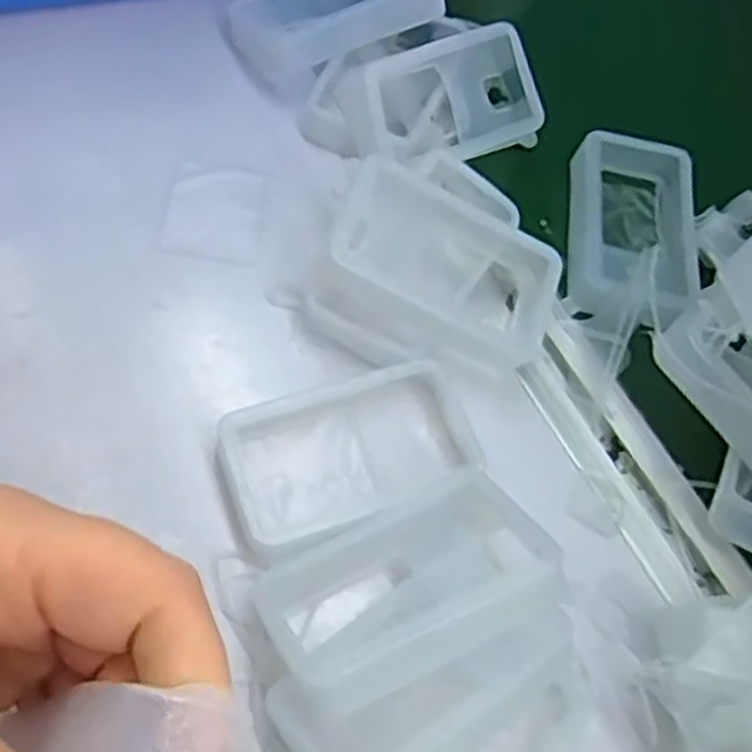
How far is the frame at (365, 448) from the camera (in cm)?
30.9
